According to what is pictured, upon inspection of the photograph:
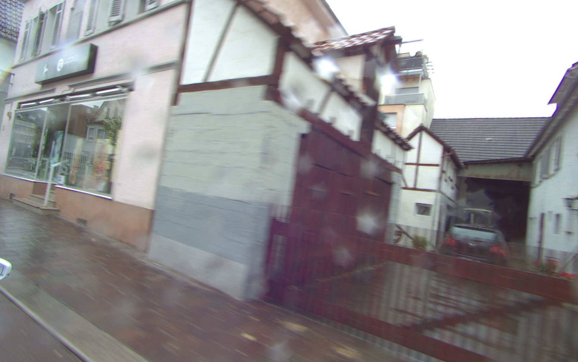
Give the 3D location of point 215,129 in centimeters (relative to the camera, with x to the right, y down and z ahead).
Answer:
(-116, -88, 457)

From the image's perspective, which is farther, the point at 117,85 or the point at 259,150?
the point at 117,85

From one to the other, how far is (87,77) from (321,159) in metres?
6.61

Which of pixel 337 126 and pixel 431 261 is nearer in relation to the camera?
pixel 337 126

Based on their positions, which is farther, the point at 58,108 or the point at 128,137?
the point at 58,108

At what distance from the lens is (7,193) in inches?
392

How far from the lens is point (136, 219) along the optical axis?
5.71 meters

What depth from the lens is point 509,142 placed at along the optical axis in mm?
21920

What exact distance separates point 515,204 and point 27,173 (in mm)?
24974

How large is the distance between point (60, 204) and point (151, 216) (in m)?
3.89

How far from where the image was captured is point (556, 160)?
1106cm

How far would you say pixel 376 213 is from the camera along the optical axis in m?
7.96

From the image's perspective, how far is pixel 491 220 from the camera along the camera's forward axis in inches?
711

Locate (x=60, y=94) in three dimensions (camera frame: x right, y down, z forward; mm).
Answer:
(-6543, -2578, 8448)

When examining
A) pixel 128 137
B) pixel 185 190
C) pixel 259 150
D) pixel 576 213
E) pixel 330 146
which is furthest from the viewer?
pixel 576 213

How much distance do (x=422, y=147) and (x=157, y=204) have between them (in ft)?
43.0

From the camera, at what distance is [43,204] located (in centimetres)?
810

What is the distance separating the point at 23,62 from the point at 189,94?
988 centimetres

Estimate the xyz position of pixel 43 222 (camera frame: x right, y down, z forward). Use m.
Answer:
(-5.69, 0.73, 6.85)

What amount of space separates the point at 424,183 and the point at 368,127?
28.6 feet

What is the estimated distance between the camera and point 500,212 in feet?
63.0

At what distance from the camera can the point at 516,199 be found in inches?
740

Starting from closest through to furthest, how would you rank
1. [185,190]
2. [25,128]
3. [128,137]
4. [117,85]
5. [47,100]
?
[185,190] → [128,137] → [117,85] → [47,100] → [25,128]
